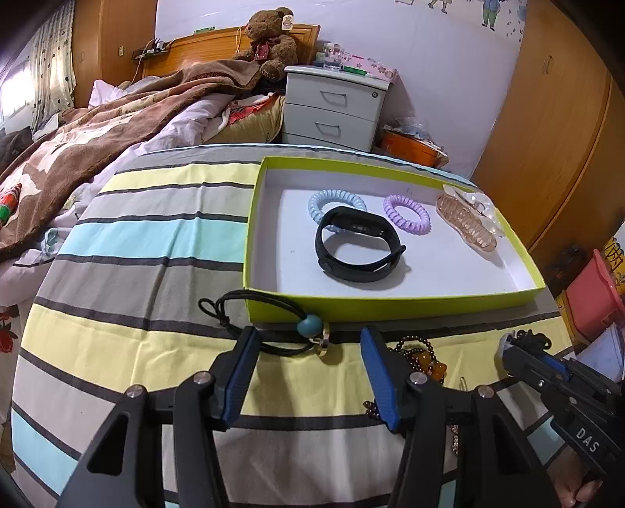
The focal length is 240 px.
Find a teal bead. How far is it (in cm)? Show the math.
Pixel: (309, 327)
Endpoints: (301, 335), (320, 318)
Size in the image = √((320 - 301)² + (335 - 318)²) = 25 px
Physical size ≈ 1.3 cm
Distance from the camera = focal length · physical size / size in the image = 240 · 1.3 / 25 = 12.5 cm
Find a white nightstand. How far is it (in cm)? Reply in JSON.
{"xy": [331, 108], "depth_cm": 77.5}
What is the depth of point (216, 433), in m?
0.095
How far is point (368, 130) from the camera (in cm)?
79.9
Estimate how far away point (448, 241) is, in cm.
21.1
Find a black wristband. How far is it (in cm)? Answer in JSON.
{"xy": [350, 219], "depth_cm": 17.3}
